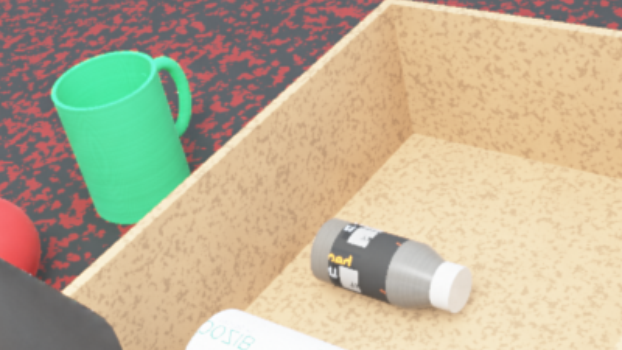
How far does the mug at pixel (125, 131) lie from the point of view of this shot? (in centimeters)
Estimated at 83.3cm.
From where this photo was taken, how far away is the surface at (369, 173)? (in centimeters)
I'd estimate 85.9cm.
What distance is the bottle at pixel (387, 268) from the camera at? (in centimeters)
71.4cm or so.
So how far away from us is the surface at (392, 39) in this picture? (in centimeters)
Looks like 84.5cm.
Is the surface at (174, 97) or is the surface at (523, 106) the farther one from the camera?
The surface at (174, 97) is further.
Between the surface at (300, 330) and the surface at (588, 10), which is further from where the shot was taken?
The surface at (588, 10).
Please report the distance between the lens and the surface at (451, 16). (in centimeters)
Roughly 80.6cm from the viewpoint.
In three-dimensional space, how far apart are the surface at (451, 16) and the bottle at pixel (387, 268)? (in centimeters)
approx 20.2cm
